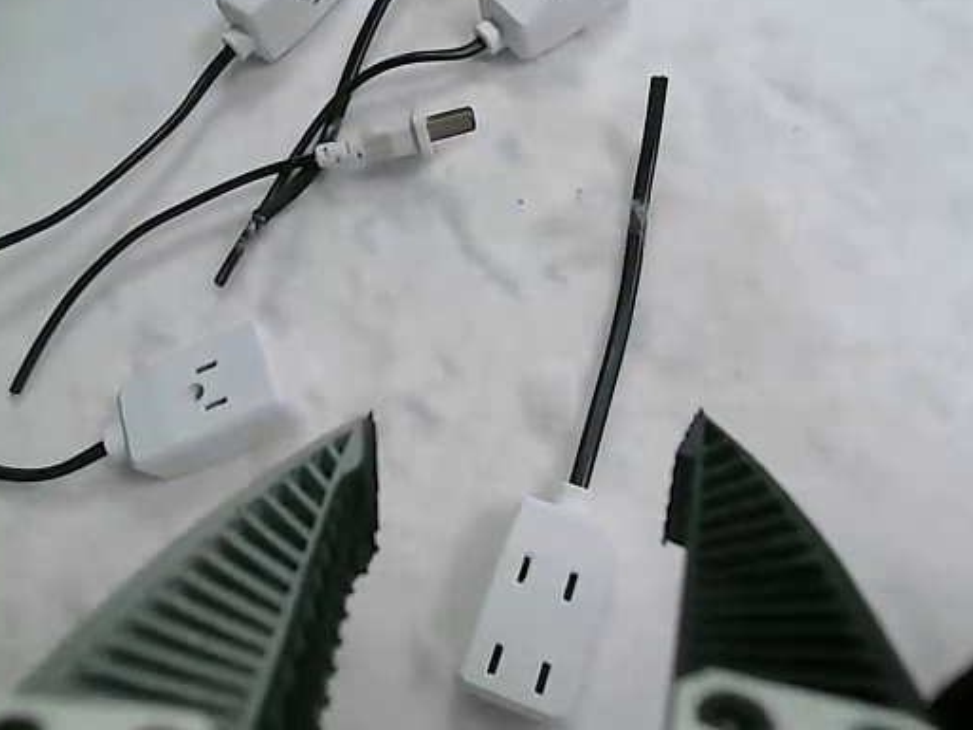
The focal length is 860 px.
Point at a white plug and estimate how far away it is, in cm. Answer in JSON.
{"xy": [547, 602], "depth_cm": 20.5}
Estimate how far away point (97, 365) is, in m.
0.248
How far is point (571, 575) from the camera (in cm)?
20.8
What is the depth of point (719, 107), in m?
0.237
